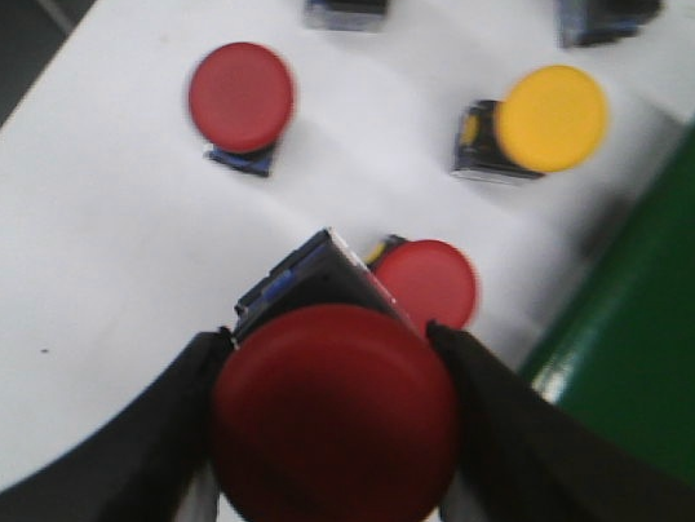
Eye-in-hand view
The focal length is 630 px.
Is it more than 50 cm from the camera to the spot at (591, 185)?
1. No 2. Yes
1. No
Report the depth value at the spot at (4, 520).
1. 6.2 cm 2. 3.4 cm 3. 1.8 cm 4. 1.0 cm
1. 6.2 cm
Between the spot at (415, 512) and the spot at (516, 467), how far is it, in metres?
0.024 m
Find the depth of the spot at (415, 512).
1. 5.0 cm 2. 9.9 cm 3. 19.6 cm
2. 9.9 cm
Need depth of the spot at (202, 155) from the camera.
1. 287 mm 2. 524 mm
1. 287 mm
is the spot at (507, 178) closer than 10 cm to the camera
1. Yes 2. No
2. No
